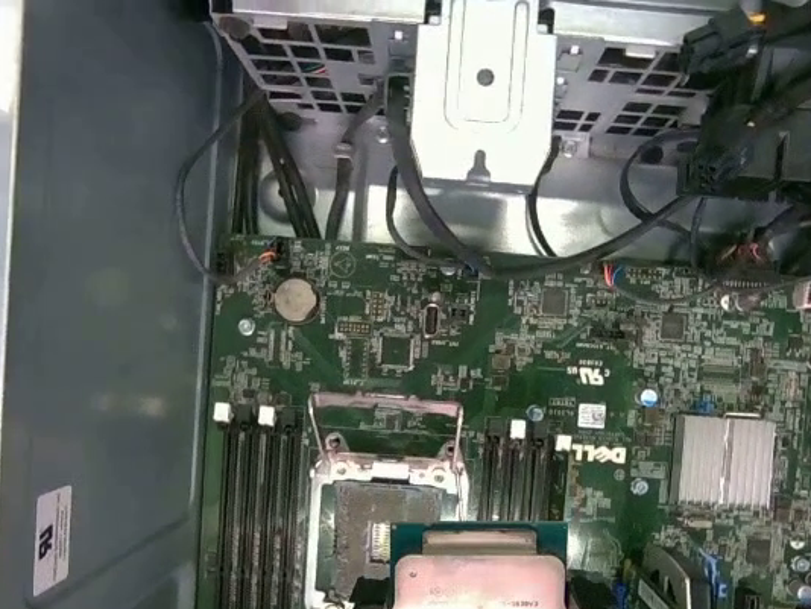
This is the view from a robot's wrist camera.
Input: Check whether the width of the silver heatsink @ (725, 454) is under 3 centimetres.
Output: No.
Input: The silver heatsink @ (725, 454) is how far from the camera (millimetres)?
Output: 284 millimetres.
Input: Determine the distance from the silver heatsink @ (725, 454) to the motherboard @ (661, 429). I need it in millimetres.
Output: 31 millimetres.
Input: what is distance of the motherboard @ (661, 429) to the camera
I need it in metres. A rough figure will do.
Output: 0.29 metres.
